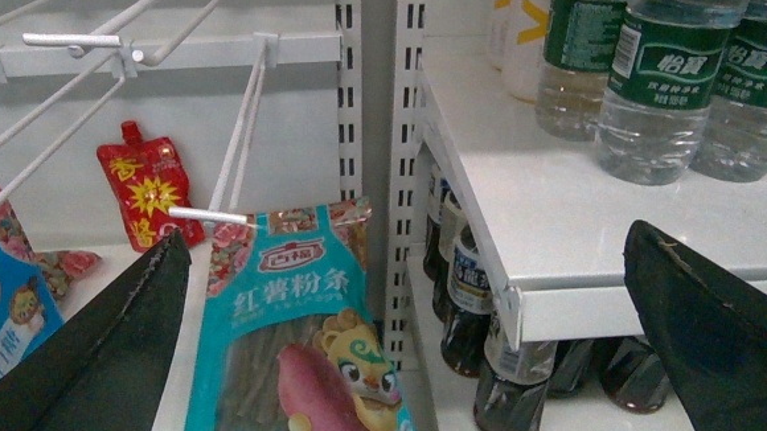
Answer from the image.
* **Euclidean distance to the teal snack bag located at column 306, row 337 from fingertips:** 0.43 meters
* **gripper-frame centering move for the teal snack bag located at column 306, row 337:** 0.05 meters left, then 0.34 meters down
